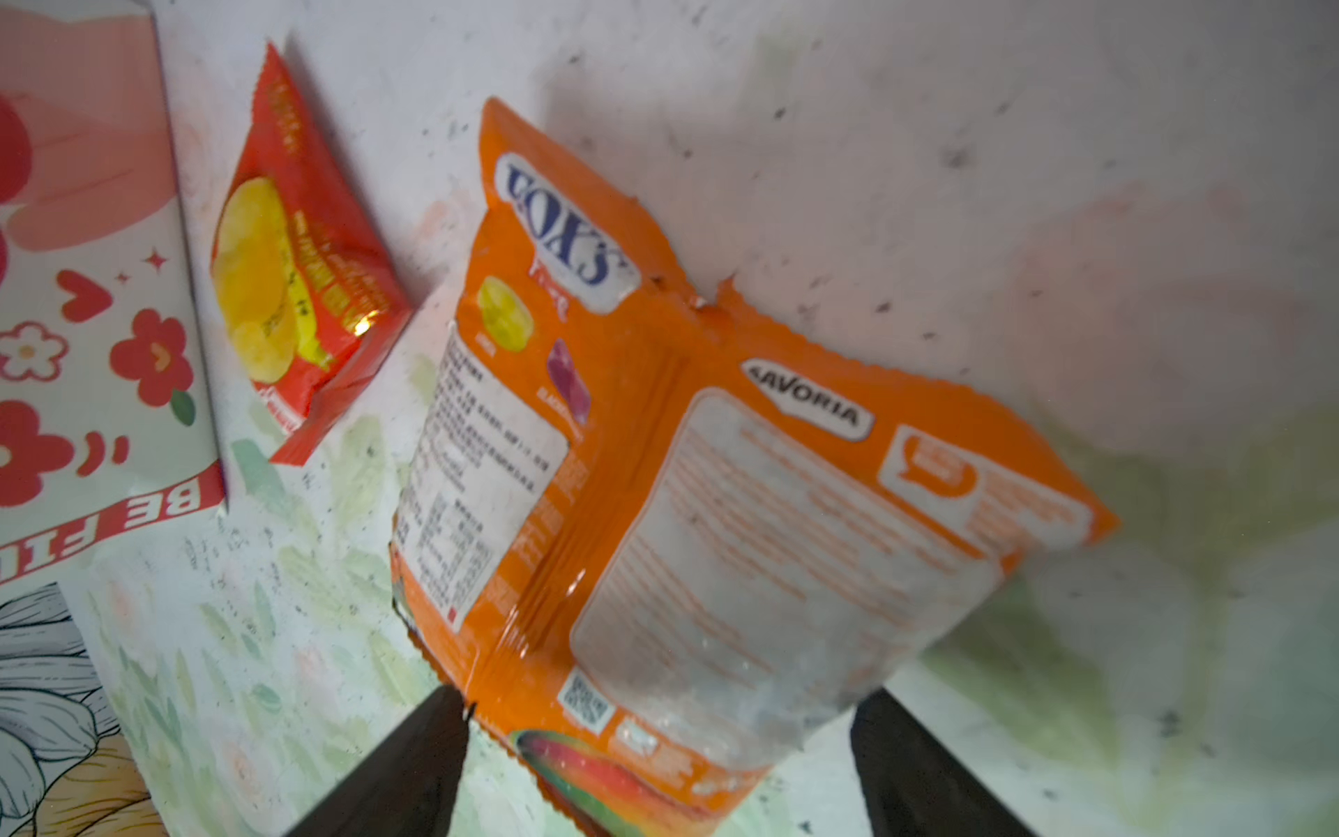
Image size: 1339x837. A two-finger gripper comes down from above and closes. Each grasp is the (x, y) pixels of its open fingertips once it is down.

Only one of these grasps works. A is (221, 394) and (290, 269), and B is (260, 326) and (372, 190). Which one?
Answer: B

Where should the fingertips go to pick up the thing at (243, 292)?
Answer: [[324, 460], [425, 298]]

